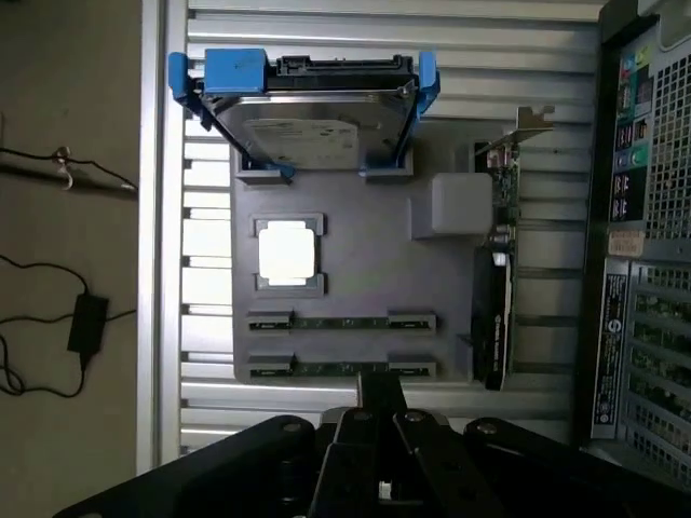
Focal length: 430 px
Query: Camera-to-pixel (x=682, y=191) range? Reply in plain English.
Result: The z-distance from the camera to pixel (x=682, y=191) is 25.4 cm.
Query: Can you tell how far the silver square chip at (x=288, y=254) is from the camera? Reply in plain English.
Result: The photo places the silver square chip at (x=288, y=254) at a depth of 32.5 cm.
Query: Which is further off, the hard drive at (x=314, y=130) or pixel (x=154, y=400)? Reply in plain English.
Result: Of the hard drive at (x=314, y=130) and pixel (x=154, y=400), the one with the larger depth is pixel (x=154, y=400).
Query: Depth check: which is nearer the camera, the expansion card at (x=499, y=271) or the grey fixture at (x=367, y=260)? Reply in plain English.
Result: Between the expansion card at (x=499, y=271) and the grey fixture at (x=367, y=260), the one that comes first in depth is the expansion card.
Query: How far away does the ram at (x=340, y=368) sit from the point where this was shot? Reply in plain English.
Result: The photo places the ram at (x=340, y=368) at a depth of 34.0 cm.
Query: Does pixel (x=37, y=191) sit beyond the 70 cm mark from the camera? Write 1 for yes and 0 for no.
Result: 1
